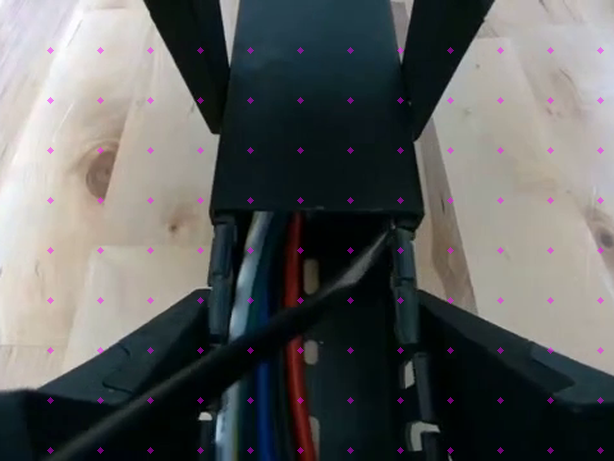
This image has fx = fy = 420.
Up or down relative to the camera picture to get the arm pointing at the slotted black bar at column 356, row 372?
Down.

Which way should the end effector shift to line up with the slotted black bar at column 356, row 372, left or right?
Right.

